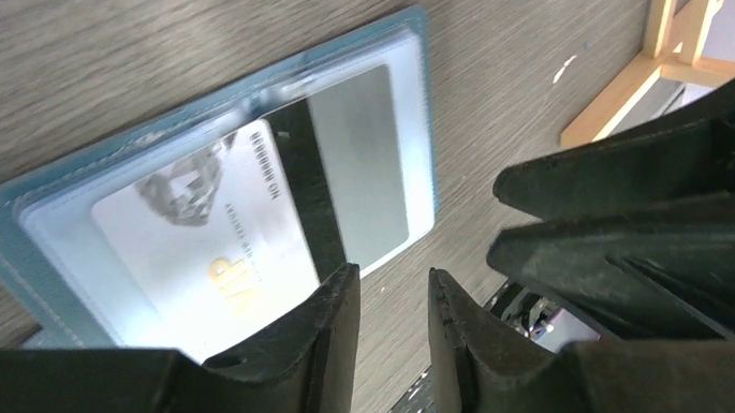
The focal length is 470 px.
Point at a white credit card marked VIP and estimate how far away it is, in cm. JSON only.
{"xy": [201, 224], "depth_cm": 14.0}
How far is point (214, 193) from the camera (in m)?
0.139
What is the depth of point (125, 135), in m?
0.121
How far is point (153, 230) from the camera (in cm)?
12.9
